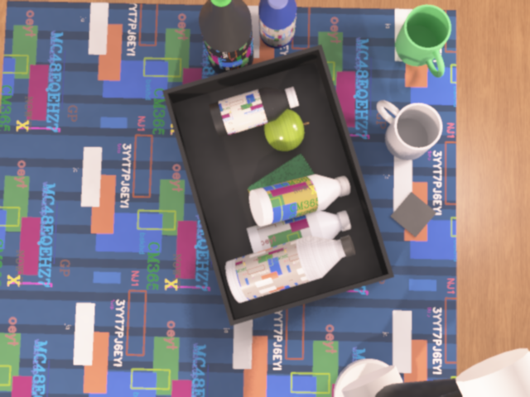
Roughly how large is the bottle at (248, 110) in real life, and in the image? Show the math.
Real size ~ 13.2 cm
Edges: (213, 121), (295, 96)
Size in the image = sqrt((295 - 213)**2 + (121 - 96)**2) = 86 px
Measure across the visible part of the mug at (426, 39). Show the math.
Real size ~ 10.0 cm
Edges: (415, 65), (441, 10)
Size in the image = sqrt((441 - 415)**2 + (65 - 10)**2) = 61 px
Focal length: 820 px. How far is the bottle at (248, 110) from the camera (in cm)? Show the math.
Distance from the camera = focal length * real size / size in the image = 820 * 13.2 / 86 = 125.9 cm
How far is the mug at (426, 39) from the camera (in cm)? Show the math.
Distance from the camera = focal length * real size / size in the image = 820 * 10.0 / 61 = 134.4 cm
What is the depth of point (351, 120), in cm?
135.6
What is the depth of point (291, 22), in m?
1.26
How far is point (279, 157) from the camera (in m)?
1.35
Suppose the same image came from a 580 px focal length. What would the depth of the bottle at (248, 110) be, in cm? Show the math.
Distance from the camera = focal length * real size / size in the image = 580 * 13.2 / 86 = 89.0 cm
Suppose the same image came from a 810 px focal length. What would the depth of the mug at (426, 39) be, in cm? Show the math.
Distance from the camera = focal length * real size / size in the image = 810 * 10.0 / 61 = 132.8 cm
